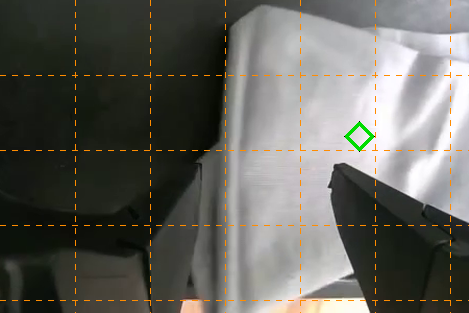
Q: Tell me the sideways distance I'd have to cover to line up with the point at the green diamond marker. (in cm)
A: 4.6 to the right
